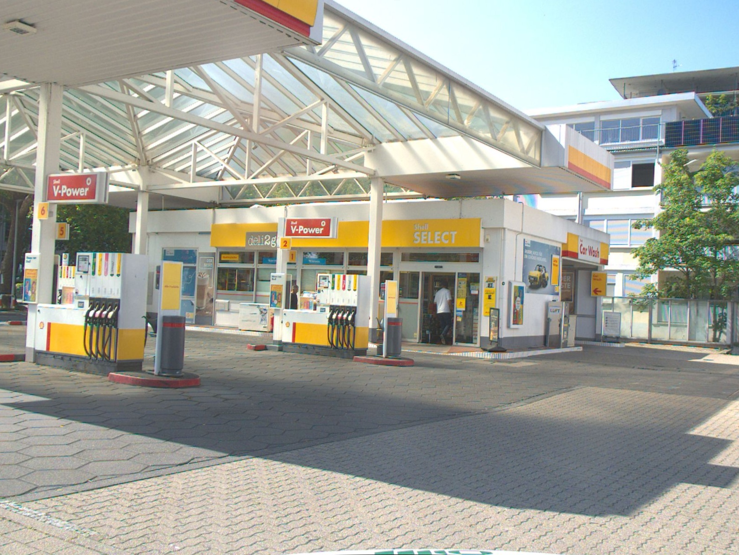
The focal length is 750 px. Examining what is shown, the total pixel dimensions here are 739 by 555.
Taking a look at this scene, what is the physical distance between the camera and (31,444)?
6.75 metres

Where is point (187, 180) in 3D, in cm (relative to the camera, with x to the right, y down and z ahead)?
(-747, -379, 3081)

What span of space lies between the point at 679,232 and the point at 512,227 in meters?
14.6

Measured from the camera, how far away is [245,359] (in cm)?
1624

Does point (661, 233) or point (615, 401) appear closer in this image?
point (615, 401)

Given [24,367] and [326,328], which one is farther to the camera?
[326,328]

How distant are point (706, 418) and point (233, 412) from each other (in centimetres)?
663

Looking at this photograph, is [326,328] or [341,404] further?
[326,328]

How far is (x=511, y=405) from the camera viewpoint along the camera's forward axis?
452 inches

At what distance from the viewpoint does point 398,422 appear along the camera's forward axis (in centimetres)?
928

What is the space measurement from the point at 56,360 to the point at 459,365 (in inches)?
345

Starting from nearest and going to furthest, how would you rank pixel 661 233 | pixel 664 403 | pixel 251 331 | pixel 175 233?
pixel 664 403 < pixel 251 331 < pixel 175 233 < pixel 661 233

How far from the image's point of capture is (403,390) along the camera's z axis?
12.8m

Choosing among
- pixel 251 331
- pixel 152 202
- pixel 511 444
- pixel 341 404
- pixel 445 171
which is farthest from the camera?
pixel 152 202

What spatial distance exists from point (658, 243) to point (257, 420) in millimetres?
28544

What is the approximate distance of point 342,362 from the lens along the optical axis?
16976 mm

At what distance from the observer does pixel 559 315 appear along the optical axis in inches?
1013

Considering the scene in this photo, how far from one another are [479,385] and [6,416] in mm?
8384

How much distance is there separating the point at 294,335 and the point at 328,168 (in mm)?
7110

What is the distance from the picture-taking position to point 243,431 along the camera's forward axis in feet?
26.4

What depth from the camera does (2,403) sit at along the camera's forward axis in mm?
9138

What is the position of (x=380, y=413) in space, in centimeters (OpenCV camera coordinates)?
(15, 172, 991)

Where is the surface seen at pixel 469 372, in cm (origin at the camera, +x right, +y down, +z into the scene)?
(216, 194, 1595)
